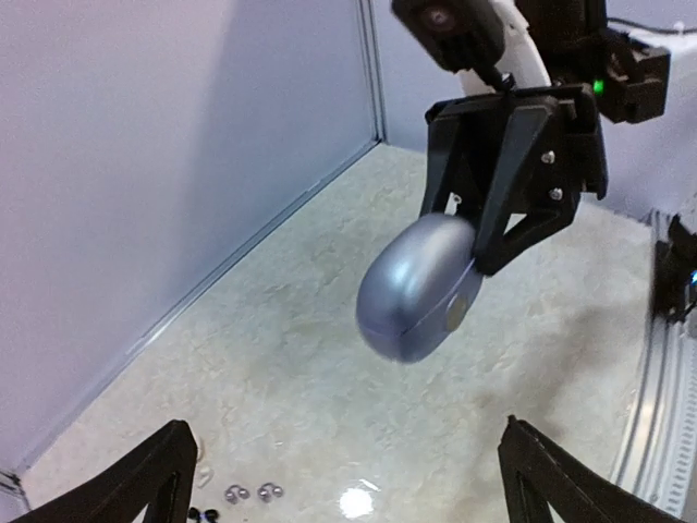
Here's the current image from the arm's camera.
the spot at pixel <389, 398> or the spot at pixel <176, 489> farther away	spot at pixel <389, 398>
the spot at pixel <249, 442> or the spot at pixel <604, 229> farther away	spot at pixel <604, 229>
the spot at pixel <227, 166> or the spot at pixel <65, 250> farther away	spot at pixel <227, 166>
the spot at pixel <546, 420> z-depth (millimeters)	399
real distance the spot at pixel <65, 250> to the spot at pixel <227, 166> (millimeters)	321
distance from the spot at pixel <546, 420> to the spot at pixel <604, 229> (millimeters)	427
